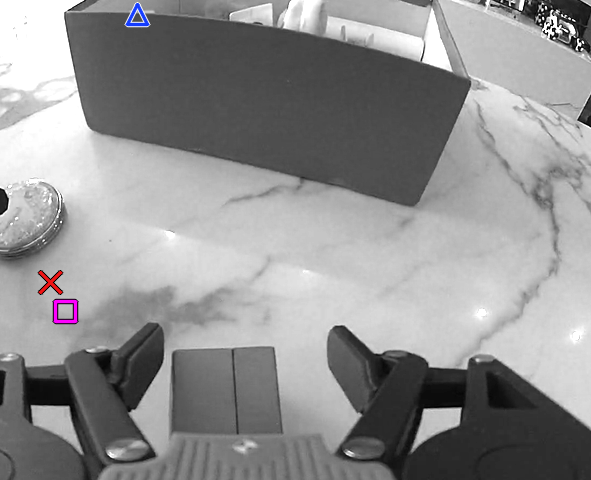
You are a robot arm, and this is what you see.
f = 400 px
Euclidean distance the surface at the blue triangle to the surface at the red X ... 190 mm.
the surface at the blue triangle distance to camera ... 228 mm.
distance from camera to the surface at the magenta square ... 218 mm.
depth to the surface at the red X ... 227 mm.
